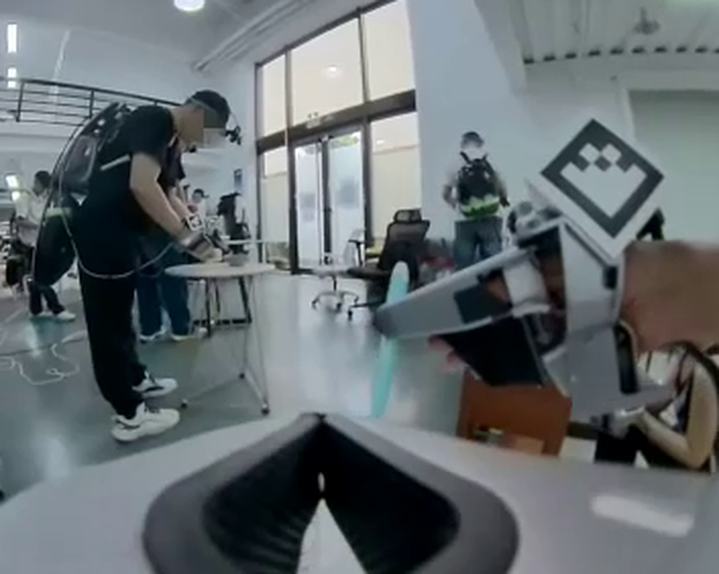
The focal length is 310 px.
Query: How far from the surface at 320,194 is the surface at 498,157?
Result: Around 2.65m, point to point.
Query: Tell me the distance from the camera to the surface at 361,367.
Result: Looks like 1.89m.
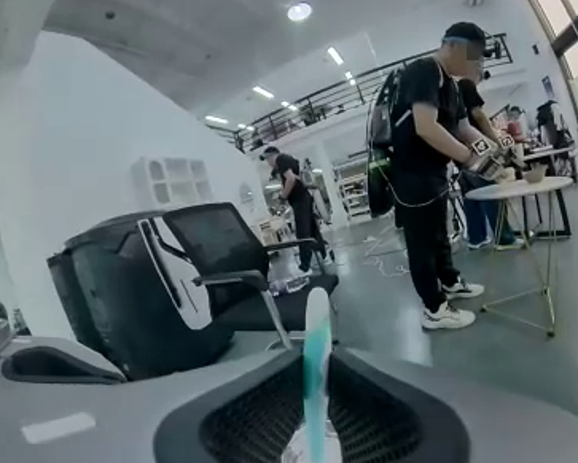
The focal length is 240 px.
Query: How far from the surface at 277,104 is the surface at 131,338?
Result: Around 7.24m, point to point.
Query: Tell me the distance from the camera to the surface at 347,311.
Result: Looks like 1.64m.
